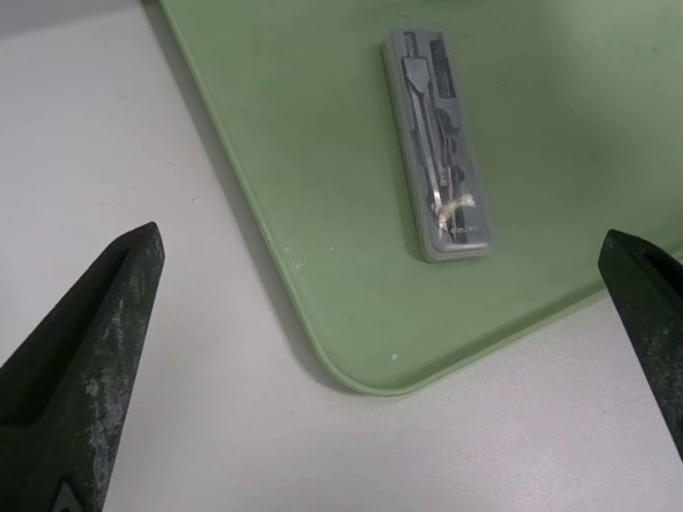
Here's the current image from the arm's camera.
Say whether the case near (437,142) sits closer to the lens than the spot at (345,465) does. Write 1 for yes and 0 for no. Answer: 0
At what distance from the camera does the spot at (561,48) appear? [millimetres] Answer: 339 millimetres from the camera.
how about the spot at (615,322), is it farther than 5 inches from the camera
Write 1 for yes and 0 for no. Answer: 1
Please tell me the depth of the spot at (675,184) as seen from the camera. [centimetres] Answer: Depth: 33.0 centimetres.
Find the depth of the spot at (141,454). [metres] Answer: 0.234 metres or so.
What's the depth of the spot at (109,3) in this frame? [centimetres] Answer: Roughly 28.6 centimetres.
